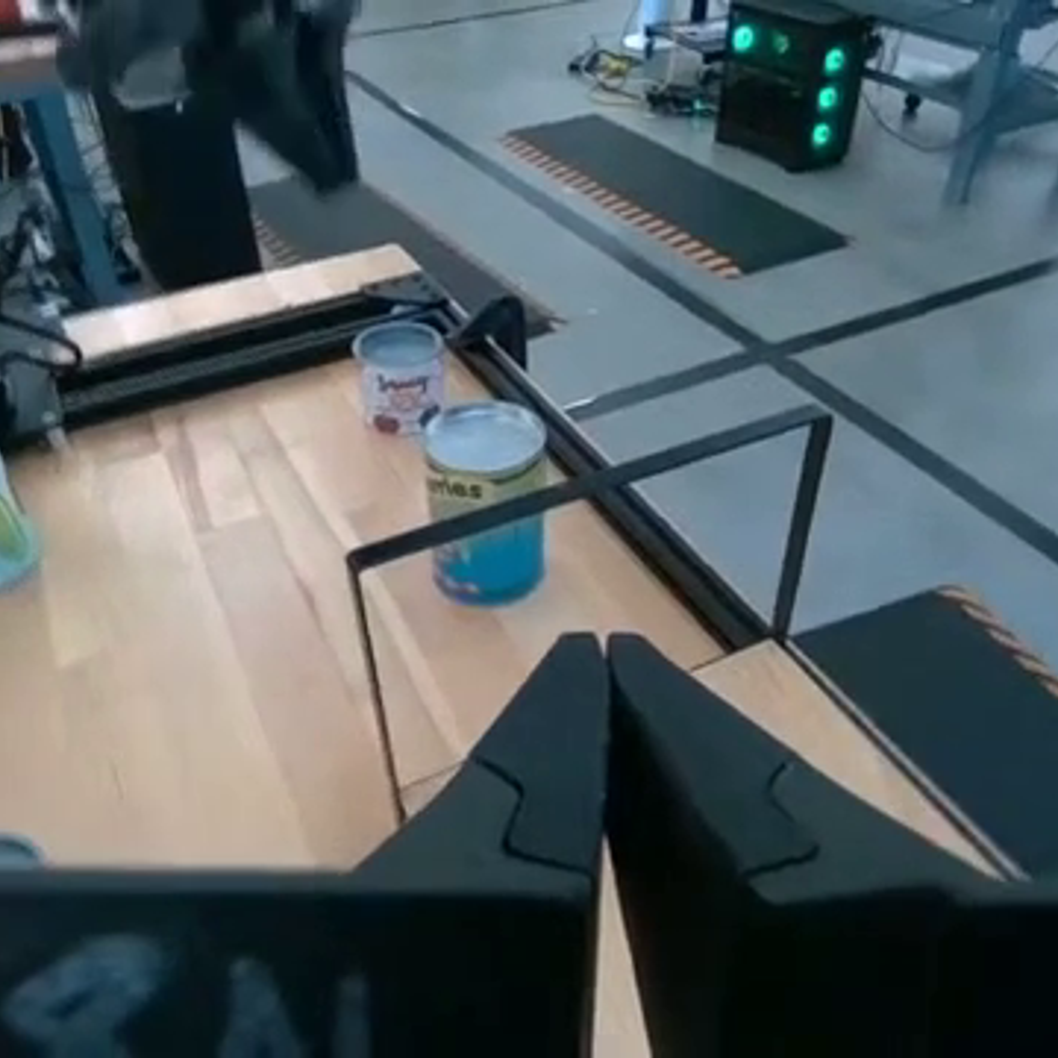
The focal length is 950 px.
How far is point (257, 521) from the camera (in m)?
0.627
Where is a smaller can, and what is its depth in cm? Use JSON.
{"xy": [401, 380], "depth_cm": 67.2}
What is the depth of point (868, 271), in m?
2.782
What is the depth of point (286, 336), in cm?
80.7
